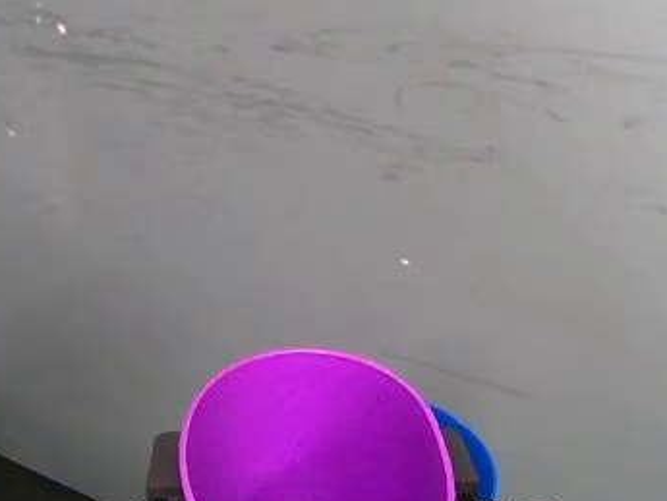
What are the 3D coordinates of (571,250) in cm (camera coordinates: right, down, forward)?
(15.6, -0.1, 52.5)

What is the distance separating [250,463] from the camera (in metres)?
0.169

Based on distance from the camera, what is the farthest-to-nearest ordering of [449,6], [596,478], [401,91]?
[596,478], [401,91], [449,6]

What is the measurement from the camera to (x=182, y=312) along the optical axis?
0.718m

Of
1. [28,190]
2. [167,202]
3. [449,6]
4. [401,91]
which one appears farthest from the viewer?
[28,190]

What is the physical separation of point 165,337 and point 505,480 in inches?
13.30

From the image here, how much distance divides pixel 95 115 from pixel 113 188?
71mm

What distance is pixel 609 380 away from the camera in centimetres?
55.9

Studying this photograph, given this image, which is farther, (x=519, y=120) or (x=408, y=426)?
(x=519, y=120)

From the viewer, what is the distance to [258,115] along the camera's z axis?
57.9cm

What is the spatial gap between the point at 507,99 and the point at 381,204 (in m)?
0.123

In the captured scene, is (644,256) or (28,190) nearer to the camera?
(644,256)

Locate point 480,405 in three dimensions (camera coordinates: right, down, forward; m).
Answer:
(0.114, 0.121, 0.619)

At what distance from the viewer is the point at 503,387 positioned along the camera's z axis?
0.601 metres

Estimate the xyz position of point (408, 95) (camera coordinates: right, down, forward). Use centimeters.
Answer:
(5.0, -10.5, 52.1)

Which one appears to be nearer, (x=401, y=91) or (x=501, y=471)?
(x=401, y=91)

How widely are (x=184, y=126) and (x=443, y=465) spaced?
506mm

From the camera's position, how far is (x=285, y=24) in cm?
53.3

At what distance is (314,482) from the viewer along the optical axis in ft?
0.567

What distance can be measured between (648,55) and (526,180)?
10.7cm

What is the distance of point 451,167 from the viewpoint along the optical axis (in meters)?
0.533

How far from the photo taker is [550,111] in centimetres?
48.7

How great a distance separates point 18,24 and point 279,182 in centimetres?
27.9
